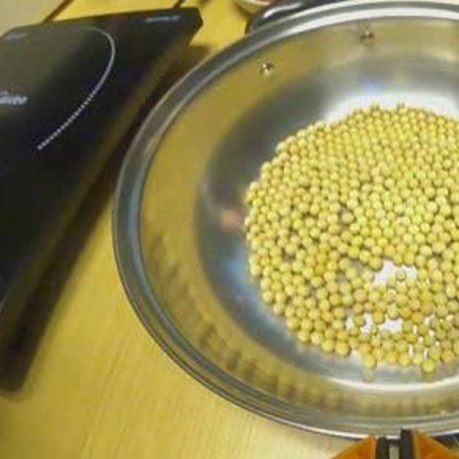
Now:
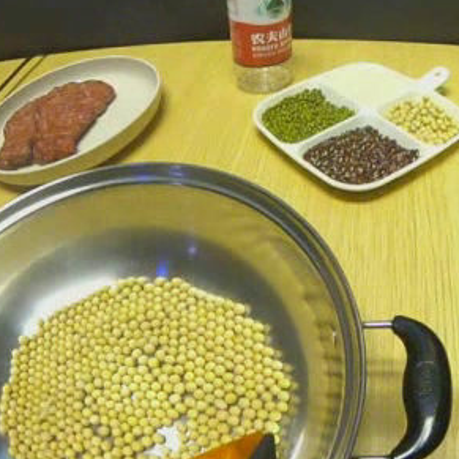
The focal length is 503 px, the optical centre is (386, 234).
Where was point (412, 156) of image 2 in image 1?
out of view
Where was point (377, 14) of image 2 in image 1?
out of view
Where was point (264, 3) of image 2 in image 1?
out of view
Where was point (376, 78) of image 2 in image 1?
out of view
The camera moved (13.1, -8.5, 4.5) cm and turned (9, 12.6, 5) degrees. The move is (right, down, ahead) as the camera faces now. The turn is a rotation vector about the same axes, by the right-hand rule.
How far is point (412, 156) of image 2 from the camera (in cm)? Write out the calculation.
Same point in image 1: out of view, so can't triangulate
Depth ≈ 38.0 cm
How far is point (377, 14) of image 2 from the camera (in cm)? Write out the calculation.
Same point in image 1: out of view, so can't triangulate
Depth ≈ 52.3 cm
